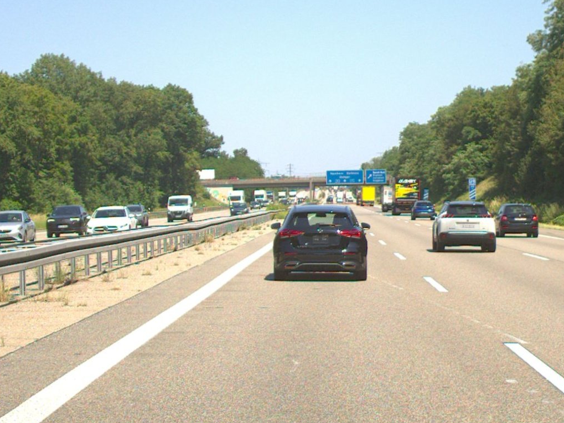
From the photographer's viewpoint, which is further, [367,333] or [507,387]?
[367,333]

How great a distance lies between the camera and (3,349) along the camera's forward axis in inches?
716

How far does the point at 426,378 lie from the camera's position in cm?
1559

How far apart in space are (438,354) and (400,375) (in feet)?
7.27

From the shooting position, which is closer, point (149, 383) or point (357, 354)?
point (149, 383)

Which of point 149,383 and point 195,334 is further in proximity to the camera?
point 195,334

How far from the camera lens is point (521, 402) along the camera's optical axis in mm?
13893

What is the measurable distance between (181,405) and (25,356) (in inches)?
172

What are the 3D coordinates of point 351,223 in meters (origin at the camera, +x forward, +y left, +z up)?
(33.89, -1.24, -0.21)

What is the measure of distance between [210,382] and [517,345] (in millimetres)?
4919

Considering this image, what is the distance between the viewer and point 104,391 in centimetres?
1435

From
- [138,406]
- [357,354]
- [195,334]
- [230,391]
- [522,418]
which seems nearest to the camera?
[522,418]

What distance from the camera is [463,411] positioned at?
13.2m

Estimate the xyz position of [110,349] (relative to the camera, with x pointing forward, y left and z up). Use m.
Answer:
(18.30, 1.65, -1.31)

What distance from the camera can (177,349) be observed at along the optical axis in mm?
18255

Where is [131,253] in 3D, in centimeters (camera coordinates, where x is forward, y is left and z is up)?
(4232, 335, -93)

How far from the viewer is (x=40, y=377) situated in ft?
51.1

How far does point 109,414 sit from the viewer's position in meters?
13.0

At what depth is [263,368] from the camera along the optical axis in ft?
53.7

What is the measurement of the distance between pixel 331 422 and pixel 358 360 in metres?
4.61

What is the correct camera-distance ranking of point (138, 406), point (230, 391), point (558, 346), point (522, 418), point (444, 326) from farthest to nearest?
point (444, 326)
point (558, 346)
point (230, 391)
point (138, 406)
point (522, 418)

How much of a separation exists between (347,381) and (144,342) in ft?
14.8

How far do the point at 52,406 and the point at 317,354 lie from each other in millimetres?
4789
